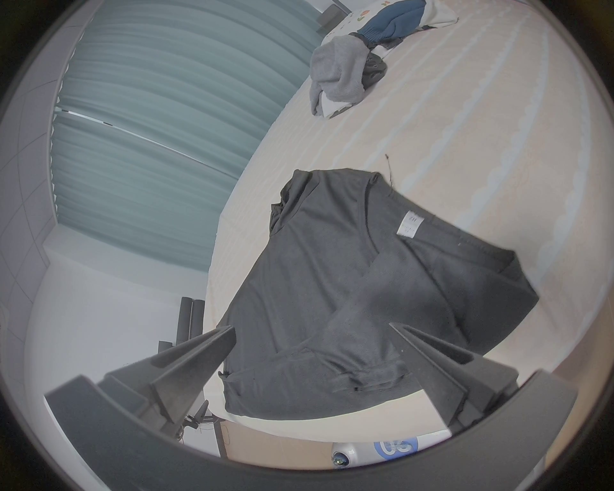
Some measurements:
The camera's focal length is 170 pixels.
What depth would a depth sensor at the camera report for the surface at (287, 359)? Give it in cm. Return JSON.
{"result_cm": 21.9}
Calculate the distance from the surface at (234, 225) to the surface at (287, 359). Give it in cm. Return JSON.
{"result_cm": 69.4}
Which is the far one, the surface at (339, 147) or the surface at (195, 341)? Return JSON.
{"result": "surface at (339, 147)"}
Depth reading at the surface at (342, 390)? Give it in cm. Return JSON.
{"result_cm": 14.3}
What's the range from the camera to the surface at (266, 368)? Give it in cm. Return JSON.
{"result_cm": 25.0}
